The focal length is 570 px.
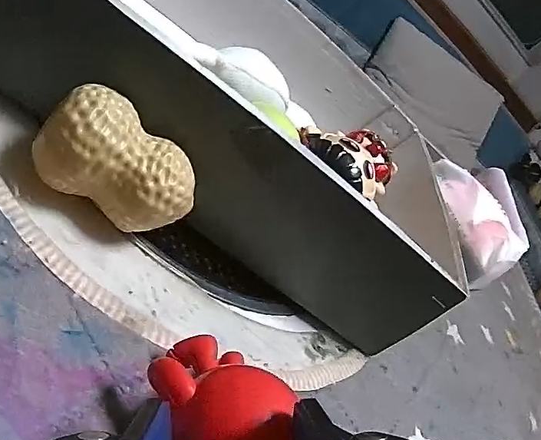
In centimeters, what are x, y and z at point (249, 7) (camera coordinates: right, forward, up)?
(-1.4, 39.4, 15.5)

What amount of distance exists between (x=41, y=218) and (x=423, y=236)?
0.24 metres

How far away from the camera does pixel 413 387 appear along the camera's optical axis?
0.35m

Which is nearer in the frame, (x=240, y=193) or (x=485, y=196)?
(x=240, y=193)

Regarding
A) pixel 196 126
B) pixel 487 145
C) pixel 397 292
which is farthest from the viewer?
pixel 487 145

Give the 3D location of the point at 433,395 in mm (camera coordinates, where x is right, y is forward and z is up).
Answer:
(113, 365, -117)

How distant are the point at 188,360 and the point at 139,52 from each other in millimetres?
121

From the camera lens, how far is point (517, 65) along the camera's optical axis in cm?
295.6

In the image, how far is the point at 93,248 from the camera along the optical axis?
228 millimetres

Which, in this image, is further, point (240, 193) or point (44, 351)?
point (240, 193)

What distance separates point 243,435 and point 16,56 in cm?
18.0

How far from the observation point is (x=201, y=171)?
0.827ft

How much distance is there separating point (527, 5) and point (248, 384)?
3.36 meters

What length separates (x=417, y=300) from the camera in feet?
0.98

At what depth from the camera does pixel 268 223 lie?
269 millimetres

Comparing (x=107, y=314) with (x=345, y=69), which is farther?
(x=345, y=69)

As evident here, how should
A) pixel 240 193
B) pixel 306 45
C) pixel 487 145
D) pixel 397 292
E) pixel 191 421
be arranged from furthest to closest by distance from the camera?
pixel 487 145, pixel 306 45, pixel 397 292, pixel 240 193, pixel 191 421

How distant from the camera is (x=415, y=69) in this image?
2.07 meters

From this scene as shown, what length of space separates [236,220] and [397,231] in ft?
0.25

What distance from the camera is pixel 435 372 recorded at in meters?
0.39

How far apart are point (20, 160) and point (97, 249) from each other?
0.165ft

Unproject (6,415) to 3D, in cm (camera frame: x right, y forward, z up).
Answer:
(-8.1, 15.4, -5.9)

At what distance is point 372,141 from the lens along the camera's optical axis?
376 mm
